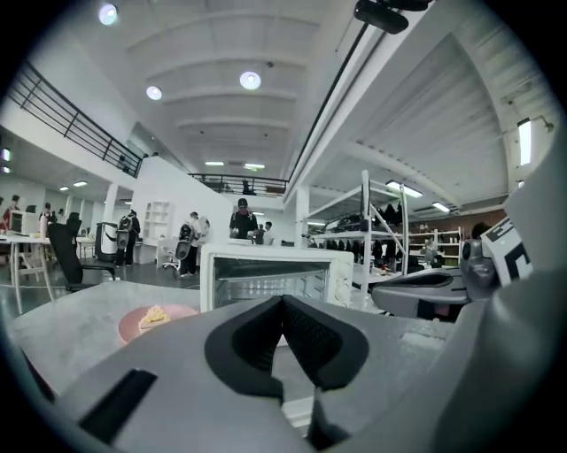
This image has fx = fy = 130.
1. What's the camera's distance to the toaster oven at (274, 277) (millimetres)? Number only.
364
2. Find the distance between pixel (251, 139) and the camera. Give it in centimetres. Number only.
550.9
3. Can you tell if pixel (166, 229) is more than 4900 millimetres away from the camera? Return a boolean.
false
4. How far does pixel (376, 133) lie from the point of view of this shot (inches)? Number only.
59.6
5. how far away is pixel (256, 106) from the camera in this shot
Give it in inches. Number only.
153.6
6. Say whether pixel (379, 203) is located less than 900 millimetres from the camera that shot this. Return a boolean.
false
